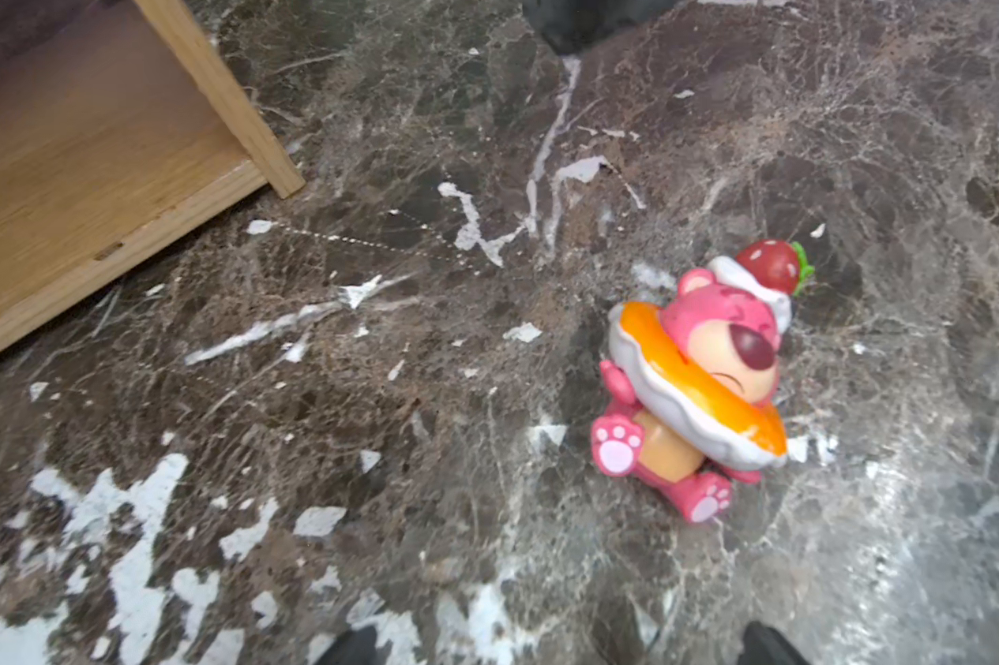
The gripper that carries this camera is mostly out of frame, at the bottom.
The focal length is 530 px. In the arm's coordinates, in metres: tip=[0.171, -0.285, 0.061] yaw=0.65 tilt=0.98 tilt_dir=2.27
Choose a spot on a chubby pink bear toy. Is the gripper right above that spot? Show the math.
Chubby pink bear toy: at (691, 426)
Spot straight below the gripper: (573, 659)
Error right in the picture ≈ 0.030 m
Error up in the picture ≈ 0.043 m
Picture right, in the arm's axes = (cos(yaw), sin(yaw)) = (cos(0.65), sin(0.65)) = (0.796, 0.605)
Picture up, in the arm's axes = (-sin(yaw), cos(yaw)) = (-0.605, 0.796)
Move = error right × picture right + error up × picture up = 0.030 × (0.796, 0.605) + 0.043 × (-0.605, 0.796) = (-0.002, 0.052) m
Target = tip + move = (0.171, -0.285) + (-0.002, 0.052) = (0.169, -0.233) m
Distance to move = √((-0.002)² + 0.052²) = 0.052 m
Lined up (within 0.02 m)? 0.052 ≥ 0.02, so no
